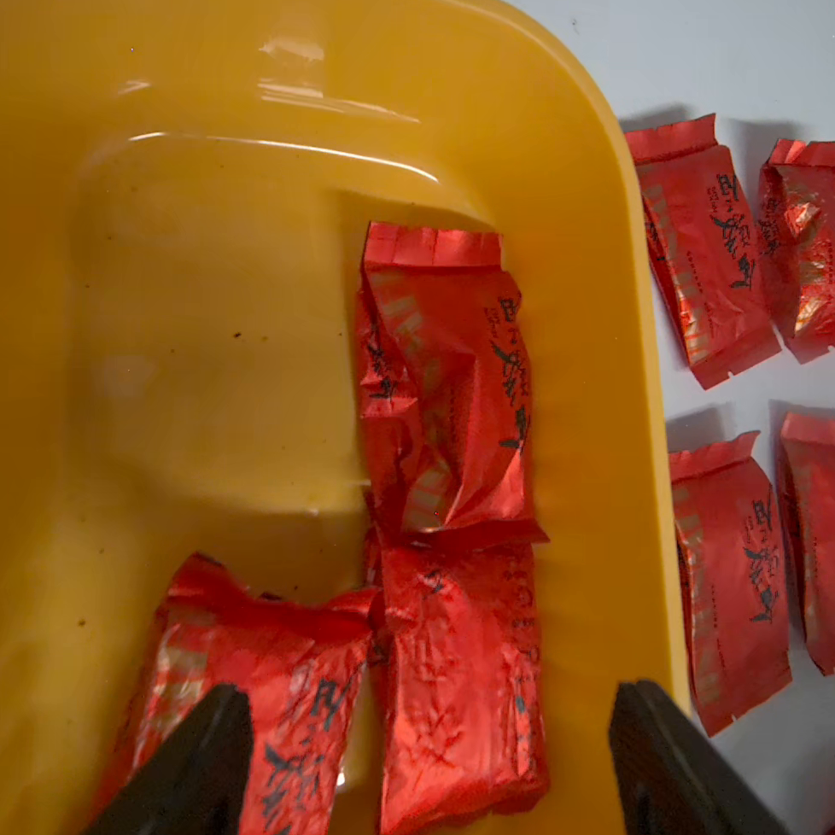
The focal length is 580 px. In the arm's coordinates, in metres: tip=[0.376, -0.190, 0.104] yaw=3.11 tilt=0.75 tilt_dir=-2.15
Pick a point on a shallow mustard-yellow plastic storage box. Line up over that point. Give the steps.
Shallow mustard-yellow plastic storage box: at (181, 89)
Spot straight below the gripper: (330, 615)
Offset right in the picture ≈ -0.043 m
Offset up in the picture ≈ 0.133 m
Picture right, in the arm's axes = (cos(yaw), sin(yaw)) = (cos(3.11), sin(3.11)) = (-1.000, 0.032)
Picture up, in the arm's axes = (-sin(yaw), cos(yaw)) = (-0.032, -1.000)
Move = offset right × picture right + offset up × picture up = -0.043 × (-1.000, 0.032) + 0.133 × (-0.032, -1.000) = (0.039, -0.134) m
New position = tip + move = (0.376, -0.190) + (0.039, -0.134) = (0.415, -0.324) m
Length of the move = √(0.039² + (-0.134)²) = 0.140 m
Lined up to begin with (within 0.02 m)? 0.140 ≥ 0.02, so no
